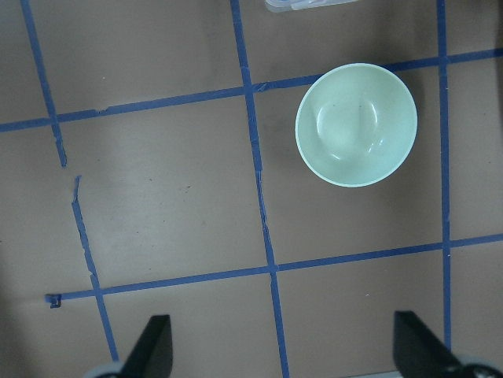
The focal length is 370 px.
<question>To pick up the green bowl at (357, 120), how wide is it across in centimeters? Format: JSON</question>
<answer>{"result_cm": 13.5}</answer>
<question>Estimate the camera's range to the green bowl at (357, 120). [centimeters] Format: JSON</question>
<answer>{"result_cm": 45.4}</answer>
